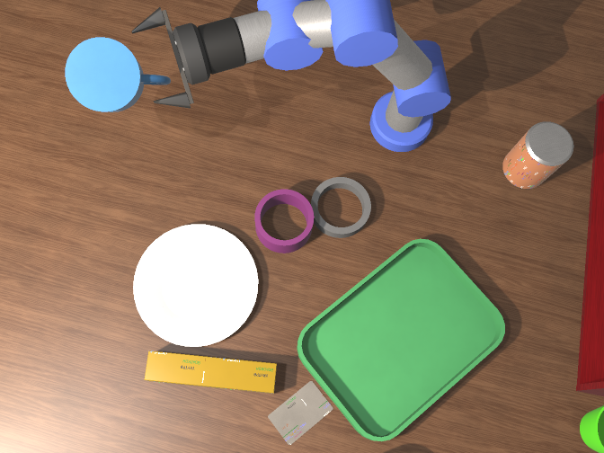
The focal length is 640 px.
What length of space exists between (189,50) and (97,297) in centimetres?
43.2

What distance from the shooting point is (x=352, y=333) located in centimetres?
100.5

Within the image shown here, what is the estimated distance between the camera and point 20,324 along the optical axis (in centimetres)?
98.9

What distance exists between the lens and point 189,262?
1.025 metres

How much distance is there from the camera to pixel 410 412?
0.975 m

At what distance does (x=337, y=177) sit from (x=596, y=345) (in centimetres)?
47.9

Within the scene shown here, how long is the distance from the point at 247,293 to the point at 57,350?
0.306 meters

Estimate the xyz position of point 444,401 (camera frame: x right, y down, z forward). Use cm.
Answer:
(21.6, 26.6, 98.5)

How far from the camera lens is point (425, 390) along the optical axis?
0.985 m

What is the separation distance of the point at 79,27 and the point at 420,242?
28.10 inches

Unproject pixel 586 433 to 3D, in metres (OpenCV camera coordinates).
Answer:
(0.414, 0.302, 0.950)

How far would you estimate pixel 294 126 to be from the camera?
110.6 cm

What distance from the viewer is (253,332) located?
1002 millimetres

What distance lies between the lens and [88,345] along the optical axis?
984 mm

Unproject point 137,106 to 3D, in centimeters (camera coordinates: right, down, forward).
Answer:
(-28.5, -20.9, 110.5)

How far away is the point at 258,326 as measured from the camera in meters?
1.004

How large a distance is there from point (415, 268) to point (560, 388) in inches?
11.12
